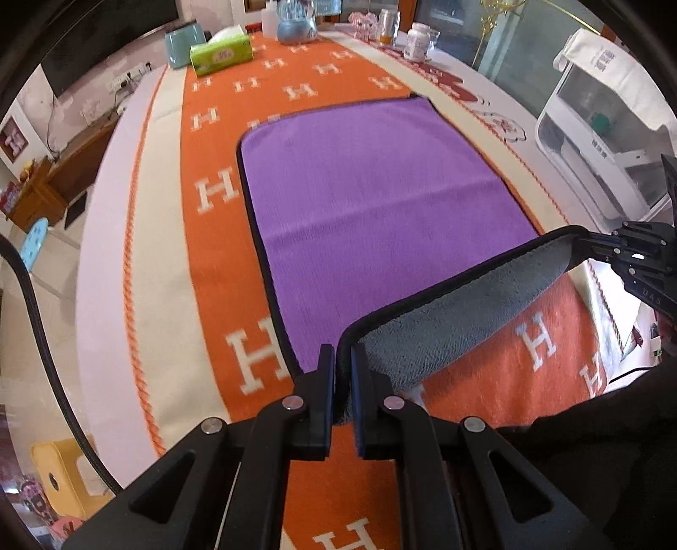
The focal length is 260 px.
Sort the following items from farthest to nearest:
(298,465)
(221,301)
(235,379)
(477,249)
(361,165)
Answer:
(361,165), (477,249), (221,301), (235,379), (298,465)

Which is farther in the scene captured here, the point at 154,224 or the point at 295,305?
the point at 154,224

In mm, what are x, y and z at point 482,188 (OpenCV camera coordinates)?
(165, -112, 248)

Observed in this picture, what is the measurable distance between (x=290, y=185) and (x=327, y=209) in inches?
1.81

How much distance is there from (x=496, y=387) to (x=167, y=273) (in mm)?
303

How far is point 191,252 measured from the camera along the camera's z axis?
0.685 feet

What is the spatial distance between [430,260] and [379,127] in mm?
187

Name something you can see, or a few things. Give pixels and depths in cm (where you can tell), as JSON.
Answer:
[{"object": "teal cup", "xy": [182, 42]}, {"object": "orange H-patterned table cover", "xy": [211, 237], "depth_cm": 21.5}, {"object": "green tissue box", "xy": [220, 53]}, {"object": "purple towel", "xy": [372, 204], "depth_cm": 22.8}]

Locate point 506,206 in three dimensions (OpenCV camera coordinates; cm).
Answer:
(19.3, -9.1, 24.1)

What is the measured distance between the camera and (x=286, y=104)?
0.299m

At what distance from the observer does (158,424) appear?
15.3 centimetres

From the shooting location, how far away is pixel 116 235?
215mm

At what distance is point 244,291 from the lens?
0.198 m

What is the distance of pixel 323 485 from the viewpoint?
0.146 metres

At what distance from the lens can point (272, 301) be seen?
0.193 m

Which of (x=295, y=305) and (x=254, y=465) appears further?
(x=295, y=305)

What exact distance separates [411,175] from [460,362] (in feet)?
0.612

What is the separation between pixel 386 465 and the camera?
153 millimetres
